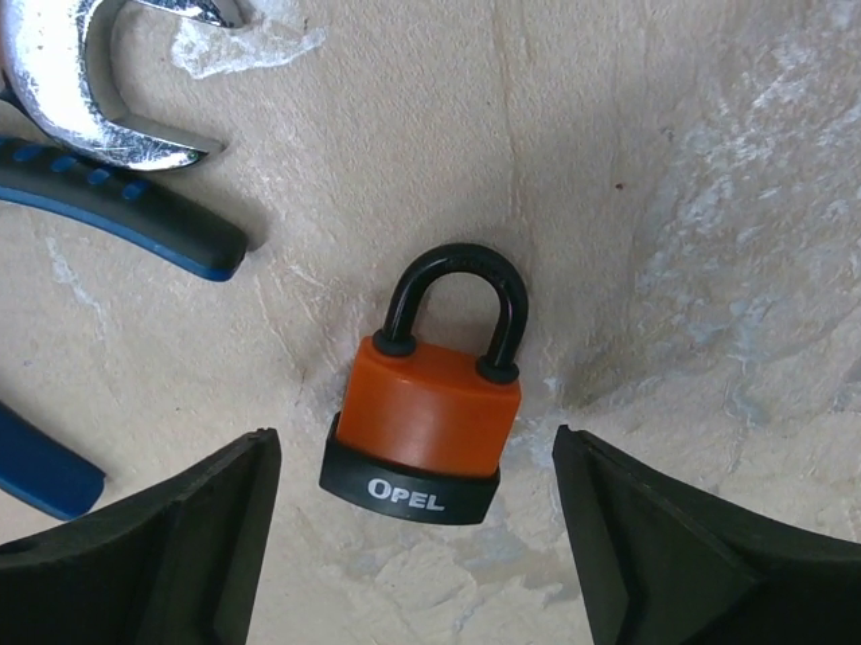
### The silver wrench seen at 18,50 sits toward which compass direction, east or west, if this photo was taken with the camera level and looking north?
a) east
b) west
b)

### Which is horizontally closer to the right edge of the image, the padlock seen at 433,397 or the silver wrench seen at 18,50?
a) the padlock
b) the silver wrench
a)

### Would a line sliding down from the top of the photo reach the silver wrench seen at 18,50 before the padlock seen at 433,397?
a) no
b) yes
b)

